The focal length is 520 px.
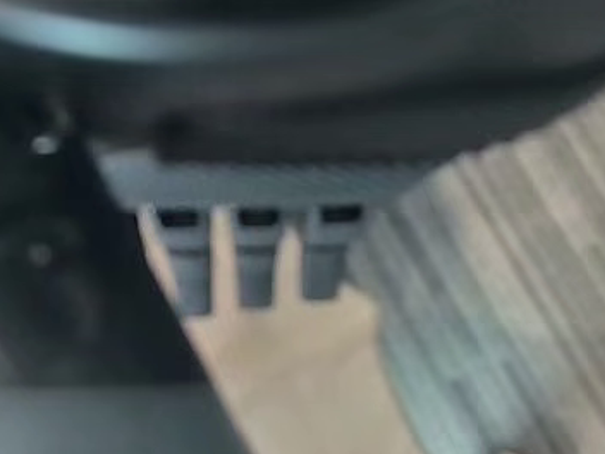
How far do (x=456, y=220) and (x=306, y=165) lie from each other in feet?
2.25

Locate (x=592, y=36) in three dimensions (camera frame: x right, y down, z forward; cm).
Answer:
(2.7, -1.8, 5.6)

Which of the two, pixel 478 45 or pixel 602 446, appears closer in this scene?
pixel 478 45

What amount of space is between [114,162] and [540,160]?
65.5 cm

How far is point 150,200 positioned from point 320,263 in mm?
78

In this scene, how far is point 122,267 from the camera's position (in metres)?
0.06

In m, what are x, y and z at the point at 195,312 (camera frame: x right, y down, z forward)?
(-0.034, 0.027, 0.159)

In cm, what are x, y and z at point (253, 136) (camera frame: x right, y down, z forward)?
(-0.6, -1.0, 6.1)

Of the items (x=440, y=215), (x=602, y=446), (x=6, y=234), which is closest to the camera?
(x=6, y=234)

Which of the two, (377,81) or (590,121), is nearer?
(377,81)

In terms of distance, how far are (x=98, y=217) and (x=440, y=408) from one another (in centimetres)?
77.9

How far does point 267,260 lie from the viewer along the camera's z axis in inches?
5.82

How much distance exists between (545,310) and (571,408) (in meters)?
0.12

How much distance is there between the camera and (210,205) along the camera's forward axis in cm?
8.5

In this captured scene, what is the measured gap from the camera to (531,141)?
0.65m

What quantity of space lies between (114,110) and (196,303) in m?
0.11

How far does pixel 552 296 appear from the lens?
0.65 m

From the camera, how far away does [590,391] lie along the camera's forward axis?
0.62 meters

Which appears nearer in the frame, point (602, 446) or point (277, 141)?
point (277, 141)

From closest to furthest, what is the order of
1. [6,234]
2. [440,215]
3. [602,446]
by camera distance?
[6,234] → [602,446] → [440,215]

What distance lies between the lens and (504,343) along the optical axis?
68.6 cm

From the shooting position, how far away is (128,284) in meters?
0.06

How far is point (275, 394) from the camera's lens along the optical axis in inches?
17.15
